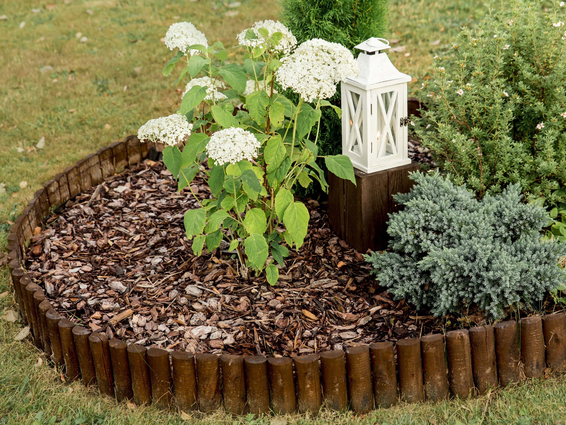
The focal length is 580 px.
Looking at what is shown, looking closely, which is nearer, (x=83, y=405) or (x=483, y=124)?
(x=83, y=405)

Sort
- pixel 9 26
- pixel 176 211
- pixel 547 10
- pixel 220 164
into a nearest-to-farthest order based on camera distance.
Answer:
pixel 220 164 → pixel 176 211 → pixel 547 10 → pixel 9 26

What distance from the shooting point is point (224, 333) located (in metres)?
3.33

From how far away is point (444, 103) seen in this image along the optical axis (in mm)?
3894

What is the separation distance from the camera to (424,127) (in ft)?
14.1

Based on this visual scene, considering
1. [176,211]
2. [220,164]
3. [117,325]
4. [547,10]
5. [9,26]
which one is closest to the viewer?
[220,164]

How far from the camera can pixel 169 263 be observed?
395cm

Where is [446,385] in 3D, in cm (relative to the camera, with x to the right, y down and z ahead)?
(83, 88, 294)

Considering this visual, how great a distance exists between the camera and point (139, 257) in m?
4.06

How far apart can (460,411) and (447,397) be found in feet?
0.34

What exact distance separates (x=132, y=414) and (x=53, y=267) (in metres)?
1.47

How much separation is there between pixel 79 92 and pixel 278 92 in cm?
440

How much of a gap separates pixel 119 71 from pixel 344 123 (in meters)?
4.15

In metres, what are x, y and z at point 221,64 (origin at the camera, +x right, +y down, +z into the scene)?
(-0.50, -1.20, 4.70)

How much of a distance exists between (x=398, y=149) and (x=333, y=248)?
2.66ft

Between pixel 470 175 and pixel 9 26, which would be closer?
pixel 470 175

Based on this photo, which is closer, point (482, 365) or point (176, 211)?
point (482, 365)

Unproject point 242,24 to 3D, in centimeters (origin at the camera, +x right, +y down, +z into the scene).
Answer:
(-56, -259, 797)

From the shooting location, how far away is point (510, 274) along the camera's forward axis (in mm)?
3007

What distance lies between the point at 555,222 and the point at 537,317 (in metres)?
1.07

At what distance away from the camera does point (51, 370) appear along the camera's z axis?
331 centimetres

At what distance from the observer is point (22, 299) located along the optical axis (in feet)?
11.9

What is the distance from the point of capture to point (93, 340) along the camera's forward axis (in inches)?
120
